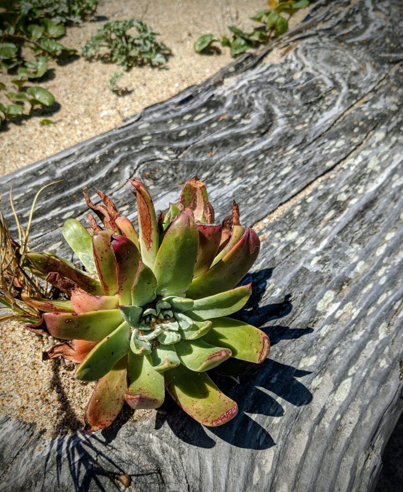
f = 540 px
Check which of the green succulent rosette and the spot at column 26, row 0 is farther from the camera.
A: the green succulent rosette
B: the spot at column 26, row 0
B
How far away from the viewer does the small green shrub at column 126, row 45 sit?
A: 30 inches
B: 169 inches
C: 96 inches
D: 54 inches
A
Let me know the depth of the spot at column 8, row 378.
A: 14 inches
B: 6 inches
A
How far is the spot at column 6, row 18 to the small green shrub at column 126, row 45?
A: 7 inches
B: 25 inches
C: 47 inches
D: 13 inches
A
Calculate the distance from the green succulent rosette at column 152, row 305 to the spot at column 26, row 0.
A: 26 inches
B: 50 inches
A
